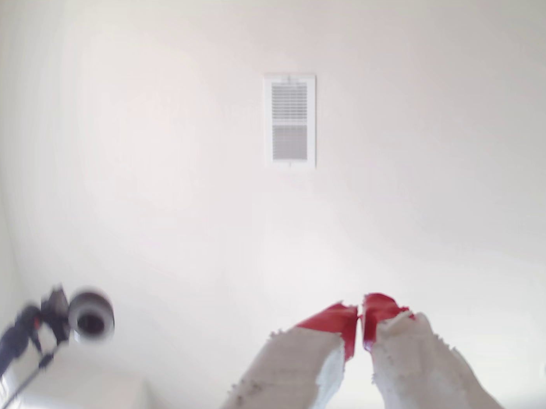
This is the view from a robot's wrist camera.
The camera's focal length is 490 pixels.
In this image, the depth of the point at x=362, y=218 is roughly 1.4 meters.
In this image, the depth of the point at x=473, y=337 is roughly 1.5 meters.
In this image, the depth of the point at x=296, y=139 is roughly 1.4 meters.
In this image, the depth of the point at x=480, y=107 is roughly 1.3 meters.
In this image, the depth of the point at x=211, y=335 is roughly 1.6 meters.
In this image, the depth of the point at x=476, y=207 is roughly 1.4 meters.
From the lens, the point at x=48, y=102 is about 1.5 meters away.
